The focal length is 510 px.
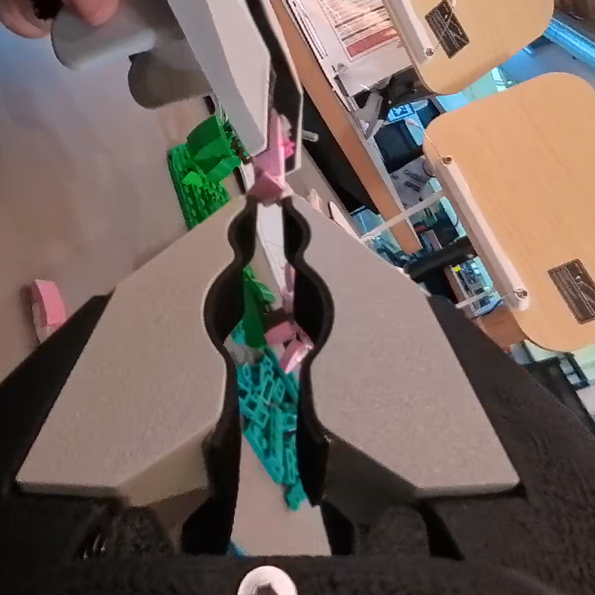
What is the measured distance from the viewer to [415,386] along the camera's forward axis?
8.0 cm

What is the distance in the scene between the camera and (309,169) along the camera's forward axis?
70.1 cm

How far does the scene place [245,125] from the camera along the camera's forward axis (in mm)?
131

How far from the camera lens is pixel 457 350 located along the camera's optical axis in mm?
87

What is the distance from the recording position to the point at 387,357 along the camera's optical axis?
0.085m

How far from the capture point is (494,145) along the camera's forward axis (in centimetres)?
66.8

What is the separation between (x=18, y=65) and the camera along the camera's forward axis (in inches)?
8.04

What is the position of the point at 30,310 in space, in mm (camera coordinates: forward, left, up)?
(162, 87, -3)

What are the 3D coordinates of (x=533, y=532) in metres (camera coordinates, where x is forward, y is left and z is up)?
(0.064, -0.027, -0.026)

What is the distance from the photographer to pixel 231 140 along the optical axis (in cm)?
30.1

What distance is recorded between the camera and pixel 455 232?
3946 mm

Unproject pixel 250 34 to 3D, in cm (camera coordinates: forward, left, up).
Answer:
(12.9, 1.3, 7.1)
